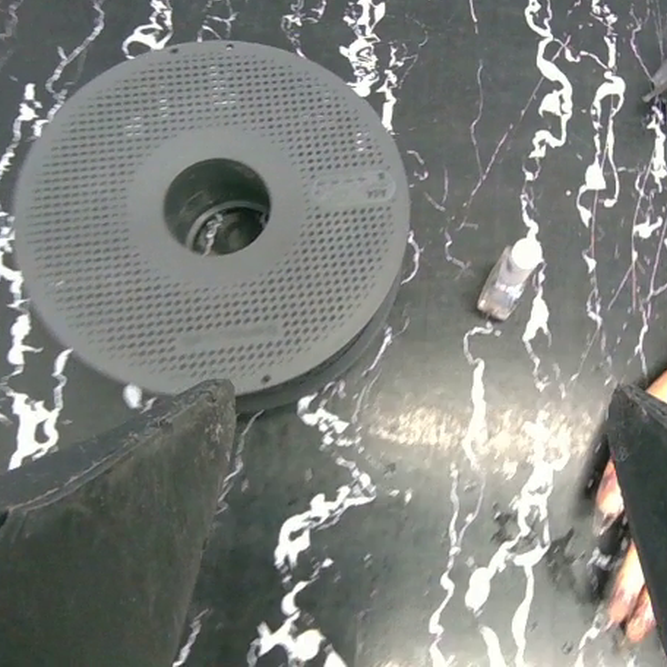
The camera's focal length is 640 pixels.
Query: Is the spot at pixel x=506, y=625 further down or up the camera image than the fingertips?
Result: down
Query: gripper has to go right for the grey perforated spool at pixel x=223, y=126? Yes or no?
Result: no
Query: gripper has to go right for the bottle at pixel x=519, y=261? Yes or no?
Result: yes
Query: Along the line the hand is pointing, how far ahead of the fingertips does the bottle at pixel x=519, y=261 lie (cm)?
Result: 15.7 centimetres
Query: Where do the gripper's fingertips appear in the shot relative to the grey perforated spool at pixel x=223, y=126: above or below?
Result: below
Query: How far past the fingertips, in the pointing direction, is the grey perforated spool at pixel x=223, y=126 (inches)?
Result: 8.4 inches
